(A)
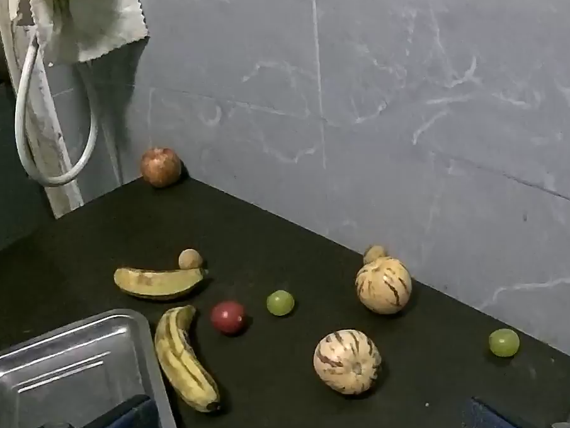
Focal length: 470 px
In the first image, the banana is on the left.
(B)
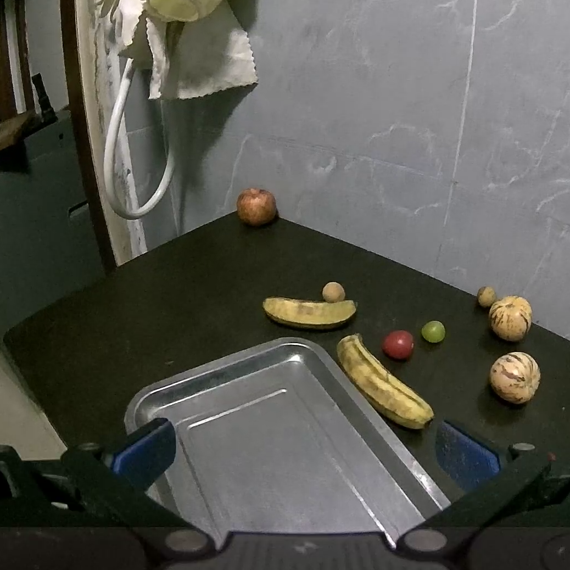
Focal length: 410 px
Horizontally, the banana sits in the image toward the right.
